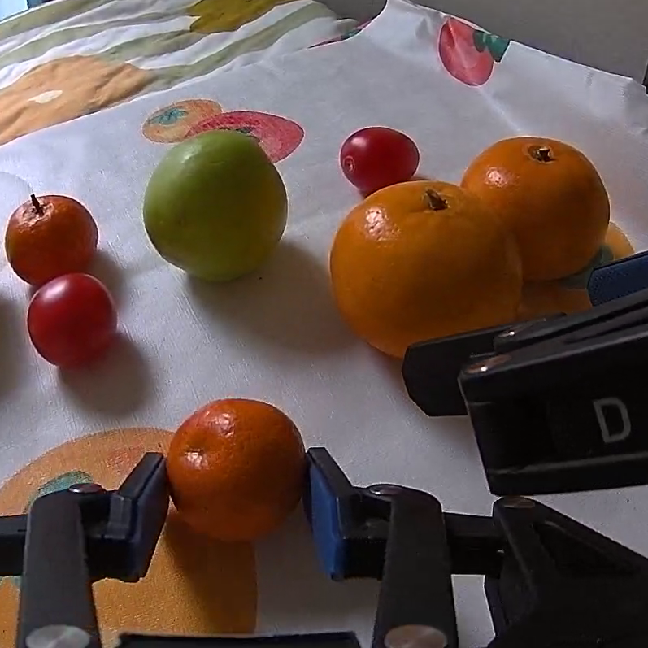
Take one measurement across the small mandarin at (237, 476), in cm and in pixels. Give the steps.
Physical size ~ 3.6 cm
Endpoints: (227, 398), (246, 542)
Apparent size = sqrt((246 - 227)**2 + (542 - 398)**2) = 145 px
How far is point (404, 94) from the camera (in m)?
0.315
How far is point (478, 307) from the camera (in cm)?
16.5
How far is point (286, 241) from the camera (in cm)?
23.8
